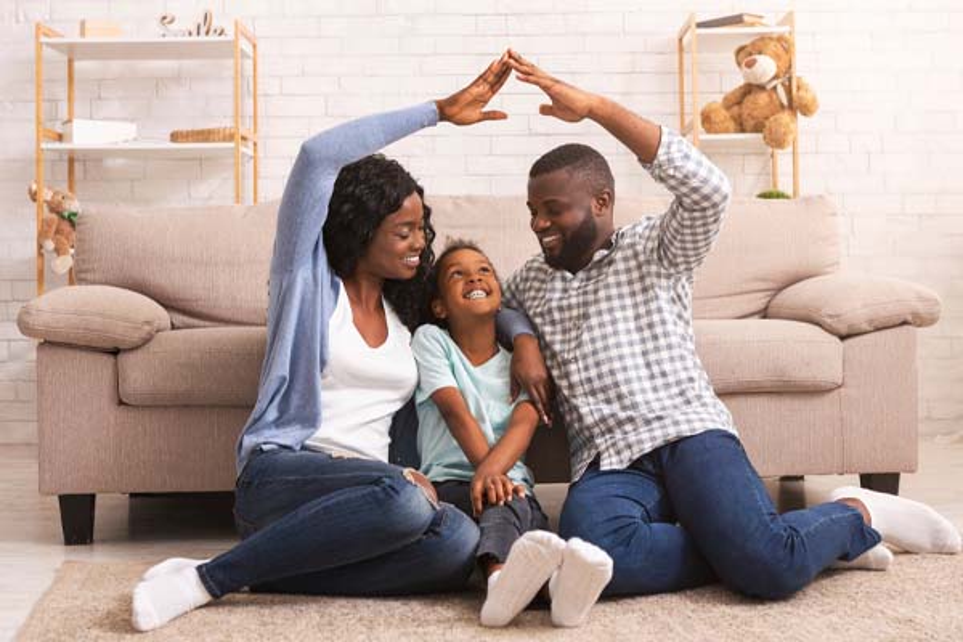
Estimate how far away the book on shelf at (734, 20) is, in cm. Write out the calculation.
Endpoints: (695, 22), (765, 18)
Real size ≈ 23.9 cm
Size in the image = √((765 - 695)² + (22 - 18)²) = 70 px
Focal length ≈ 1210 px
Distance = focal length × real size / size in the image = 1210 × 23.9 / 70 = 413.1 cm
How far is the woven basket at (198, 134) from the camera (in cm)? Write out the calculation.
Endpoints: (169, 136), (234, 134)
Real size ≈ 22.5 cm
Size in the image = √((234 - 169)² + (136 - 134)²) = 65 px
Distance = focal length × real size / size in the image = 1210 × 22.5 / 65 = 418.8 cm
